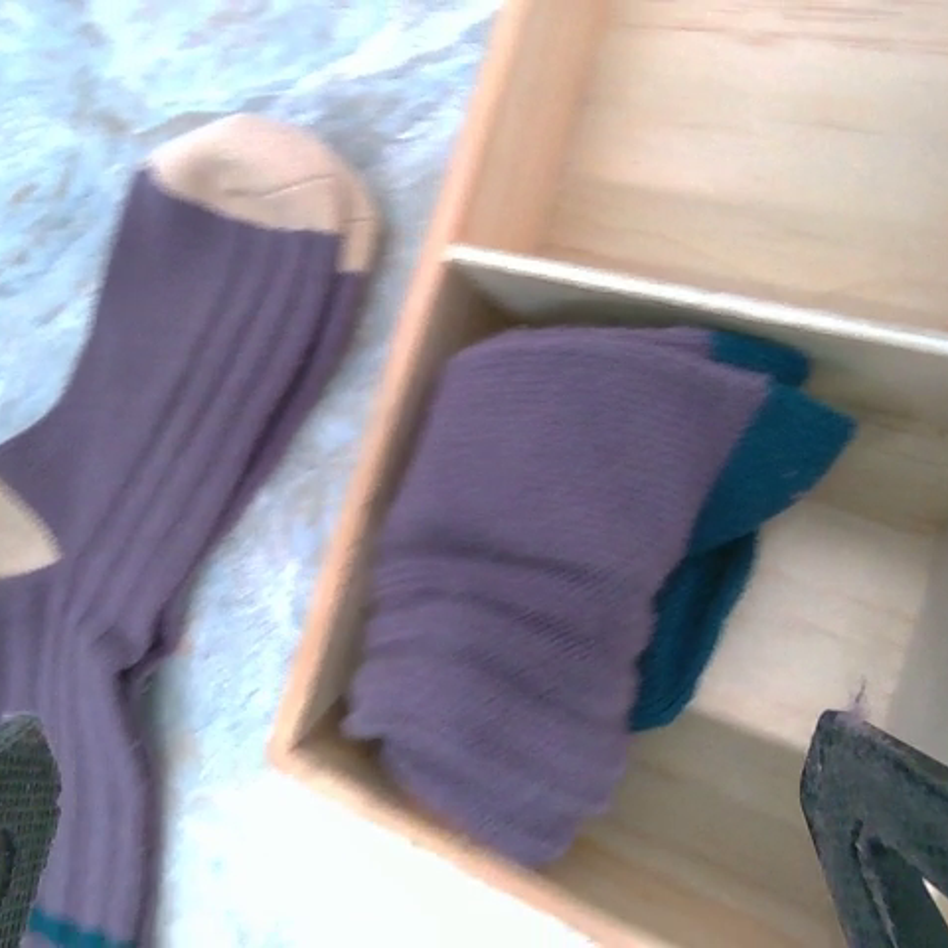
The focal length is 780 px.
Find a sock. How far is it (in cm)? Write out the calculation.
Position in the image: (573, 445)
Opposite edges: (437, 816), (626, 333)
Size in pixels = sqrt((626 - 437)^2 + (816 - 333)^2) = 519 px
Actual size: about 9.3 cm
Depth = focal length * actual size / size in pixels = 780 * 9.3 / 519 = 14.0 cm
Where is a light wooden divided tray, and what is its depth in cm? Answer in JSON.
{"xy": [806, 176], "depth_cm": 17.3}
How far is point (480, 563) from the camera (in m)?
0.137
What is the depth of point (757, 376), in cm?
13.5
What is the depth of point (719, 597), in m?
0.152
